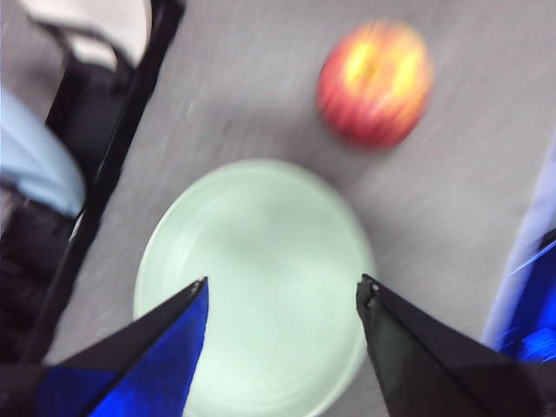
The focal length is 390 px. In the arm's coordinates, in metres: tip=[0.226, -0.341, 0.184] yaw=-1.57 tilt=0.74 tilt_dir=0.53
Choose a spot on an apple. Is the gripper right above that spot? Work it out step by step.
Apple: at (375, 80)
Where the gripper would land: (384, 301)
Error right in the picture ≈ 0.019 m (measured in the arm's xy plane; from this camera angle, the point appears left of the landing spot)
Error up in the picture ≈ 0.126 m
Picture right, in the arm's axes = (cos(yaw), sin(yaw)) = (cos(-1.57), sin(-1.57)) = (0.001, -1.000)
Picture up, in the arm's axes = (-sin(yaw), cos(yaw)) = (1.000, 0.001)
Move = error right × picture right + error up × picture up = 0.019 × (0.001, -1.000) + 0.126 × (1.000, 0.001) = (0.126, -0.019) m
Target = tip + move = (0.226, -0.341) + (0.126, -0.019) = (0.352, -0.360) m
Length of the move = √(0.126² + (-0.019)²) = 0.127 m
Lined up (within 0.02 m)? 0.127 ≥ 0.02, so no
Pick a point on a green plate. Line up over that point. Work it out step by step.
Green plate: at (279, 245)
Where the gripper would land: (384, 301)
Error right in the picture ≈ -0.081 m
Error up in the picture ≈ 0.045 m
Picture right, in the arm's axes = (cos(yaw), sin(yaw)) = (cos(-1.57), sin(-1.57)) = (0.001, -1.000)
Picture up, in the arm's axes = (-sin(yaw), cos(yaw)) = (1.000, 0.001)
Move = error right × picture right + error up × picture up = -0.081 × (0.001, -1.000) + 0.045 × (1.000, 0.001) = (0.045, 0.081) m
Target = tip + move = (0.226, -0.341) + (0.045, 0.081) = (0.271, -0.260) m
Length of the move = √(0.045² + 0.081²) = 0.093 m
Lined up to begin with (within 0.02 m)? 0.093 ≥ 0.02, so no
